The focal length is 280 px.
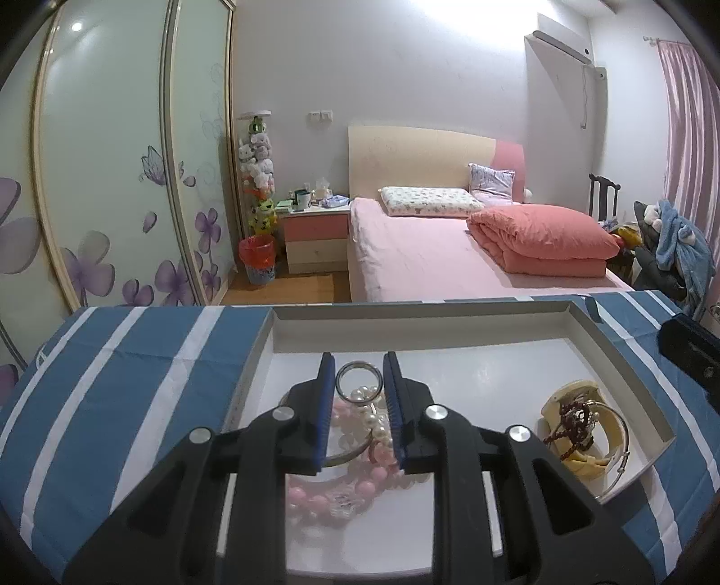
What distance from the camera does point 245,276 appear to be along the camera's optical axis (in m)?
1.921

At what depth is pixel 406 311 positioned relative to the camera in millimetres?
248

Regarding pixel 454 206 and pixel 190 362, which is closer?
pixel 190 362

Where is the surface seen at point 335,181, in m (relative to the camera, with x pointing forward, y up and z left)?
(1.939, 0.834, 0.176)

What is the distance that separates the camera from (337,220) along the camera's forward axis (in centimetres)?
174.5

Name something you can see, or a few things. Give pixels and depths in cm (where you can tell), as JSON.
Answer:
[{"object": "blue-and-white striped cloth", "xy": [134, 360], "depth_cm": 21.5}, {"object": "silver bangle", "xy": [341, 456]}, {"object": "pearl strand", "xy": [375, 416]}, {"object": "silver ring", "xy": [358, 380]}, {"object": "pink bead bracelet", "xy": [333, 488]}]

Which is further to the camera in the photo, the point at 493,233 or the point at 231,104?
the point at 231,104

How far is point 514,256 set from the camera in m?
1.017

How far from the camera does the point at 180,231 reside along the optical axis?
1176mm

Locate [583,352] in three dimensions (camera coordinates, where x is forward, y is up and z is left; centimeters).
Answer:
(21.7, -6.2, -23.8)

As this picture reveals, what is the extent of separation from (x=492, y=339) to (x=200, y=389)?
0.270 meters

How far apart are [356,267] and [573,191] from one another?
95.96 inches

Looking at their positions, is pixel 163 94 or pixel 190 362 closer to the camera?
pixel 190 362

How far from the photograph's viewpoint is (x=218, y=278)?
5.367ft

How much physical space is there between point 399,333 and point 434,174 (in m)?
1.957

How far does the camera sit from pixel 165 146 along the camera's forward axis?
0.939 meters

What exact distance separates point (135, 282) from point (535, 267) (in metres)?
1.655

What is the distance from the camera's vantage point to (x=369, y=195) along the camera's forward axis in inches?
76.70
